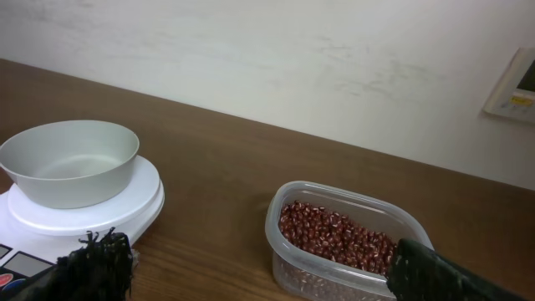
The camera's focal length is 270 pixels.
Question: which way to nudge the arm for the scale at (42,230), left or right
Answer: left

Question: Forward gap along the gripper's axis between gripper tips and the scale at (42,230)? Round it.
Answer: roughly 0.12 metres

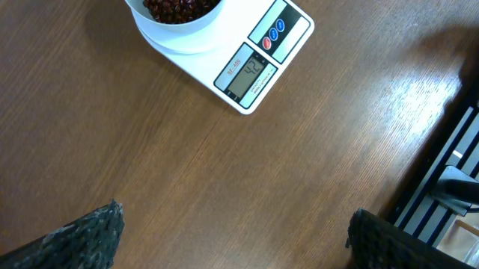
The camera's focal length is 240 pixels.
Question: which way to nudge the arm for the red button at (266,41), left or right
Answer: right

Question: Forward gap along the gripper's axis between gripper tips and the scale at (236,54)? Round it.
Answer: roughly 0.25 metres

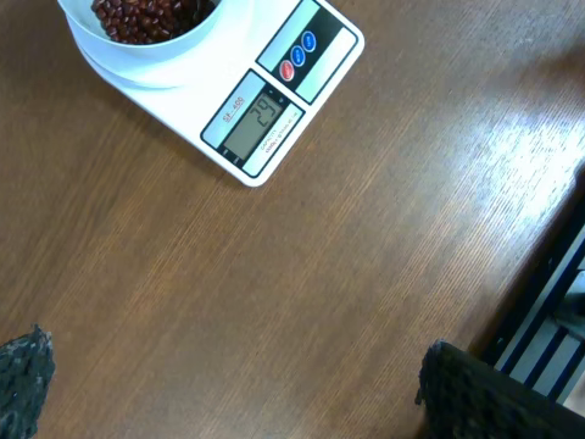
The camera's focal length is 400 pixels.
Question: which way to nudge the arm for the red button at (287,67), left or right
Answer: right

Question: Forward gap along the gripper's axis between gripper tips and the scale at (235,93)? Round it.
Answer: roughly 0.25 metres

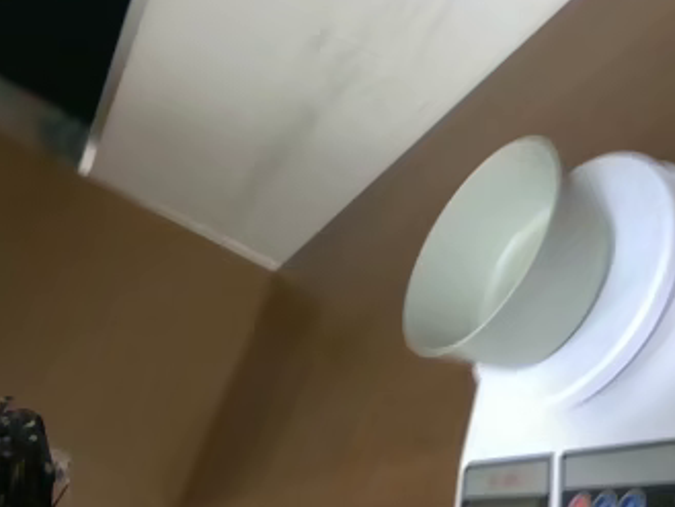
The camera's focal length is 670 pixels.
Question: which way to nudge the arm for the scale at (593,419), left or right
Answer: right

Question: Forward gap along the gripper's axis between gripper tips and the scale at (593,419)? Round it.
Answer: roughly 0.15 metres

